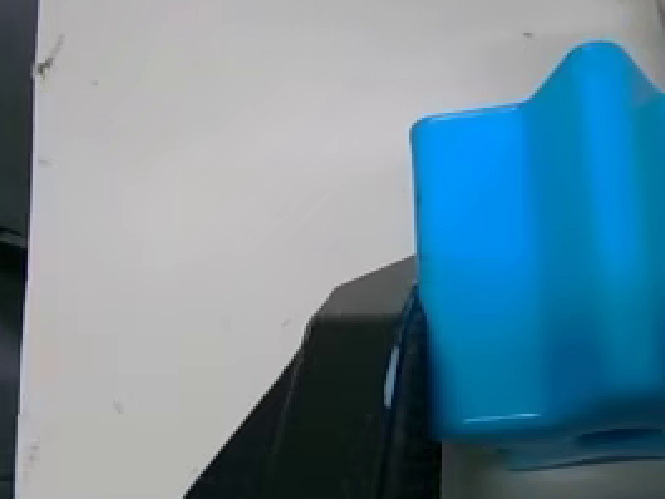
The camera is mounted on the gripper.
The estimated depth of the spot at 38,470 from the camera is 4 in.
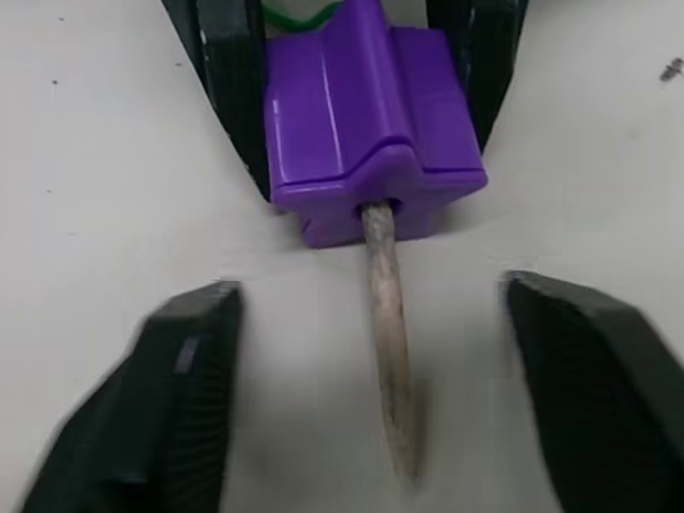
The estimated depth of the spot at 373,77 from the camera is 3 in.
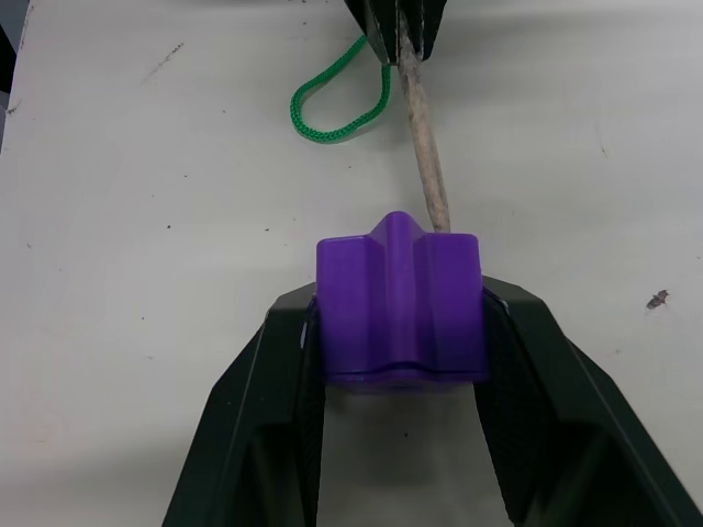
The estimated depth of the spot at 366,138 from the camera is 5 in.
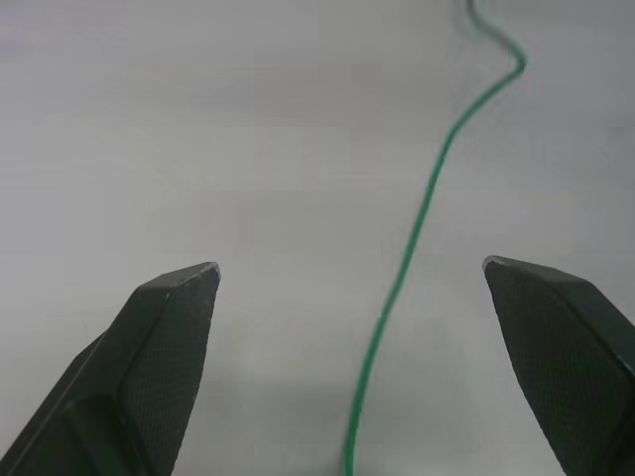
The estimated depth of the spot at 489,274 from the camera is 4 in.
